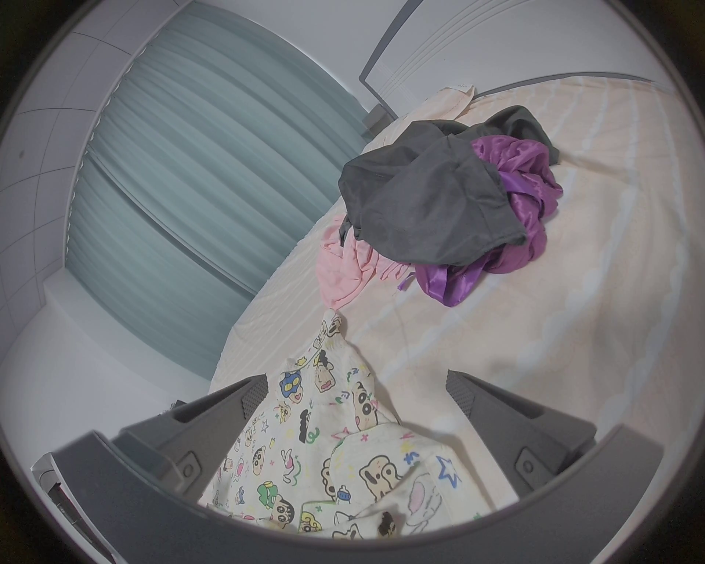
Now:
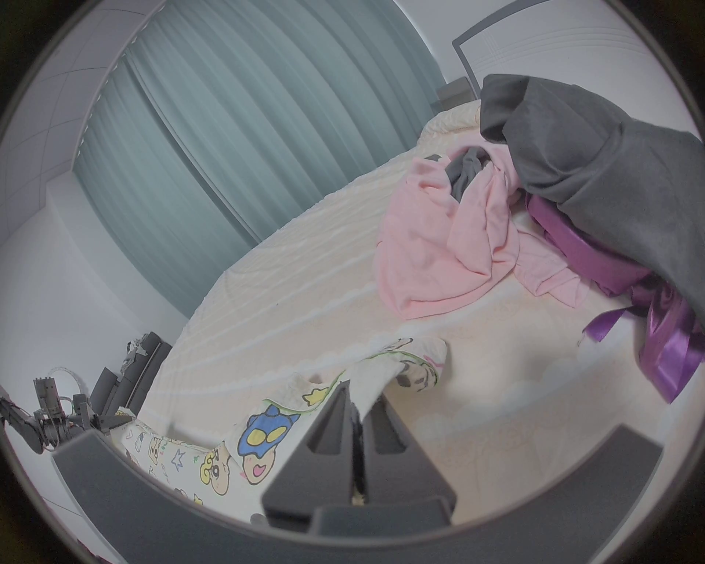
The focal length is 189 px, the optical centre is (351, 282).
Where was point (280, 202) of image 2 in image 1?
[263, 256]
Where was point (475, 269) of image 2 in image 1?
[353, 278]
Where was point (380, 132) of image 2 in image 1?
[327, 175]
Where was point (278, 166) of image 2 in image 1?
[253, 226]
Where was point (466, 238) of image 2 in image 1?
[347, 265]
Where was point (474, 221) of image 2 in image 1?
[349, 256]
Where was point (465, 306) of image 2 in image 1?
[355, 296]
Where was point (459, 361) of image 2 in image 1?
[351, 319]
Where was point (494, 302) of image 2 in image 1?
[366, 290]
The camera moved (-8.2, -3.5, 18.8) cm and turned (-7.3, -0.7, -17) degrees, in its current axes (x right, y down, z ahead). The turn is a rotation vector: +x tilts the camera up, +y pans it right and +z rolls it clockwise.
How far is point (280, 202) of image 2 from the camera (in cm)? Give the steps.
Same point in image 1: (263, 256)
Lens distortion: small
With the camera's turn undone = (263, 256) rotated by (7.3, 0.7, 17) degrees = (278, 206)
Parallax in y = 206 − 202 = 4 px, too small to triangulate
Depth by eye ≈ 121.0 cm
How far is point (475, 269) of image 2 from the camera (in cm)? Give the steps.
Same point in image 1: (353, 278)
Lens distortion: too large to triangulate
Depth by eye ≈ 13.4 cm
